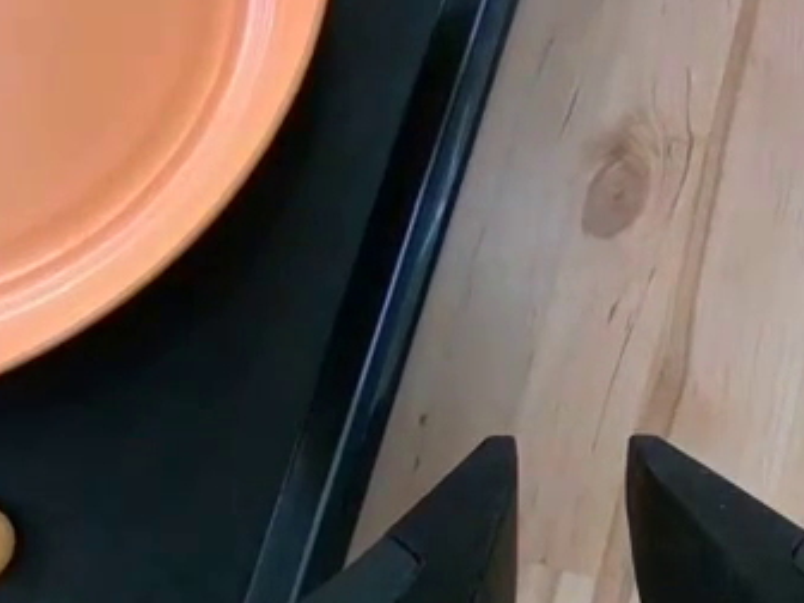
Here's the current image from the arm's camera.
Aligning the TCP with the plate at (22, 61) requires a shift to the left.
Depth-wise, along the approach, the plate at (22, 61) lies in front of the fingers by 13 cm.
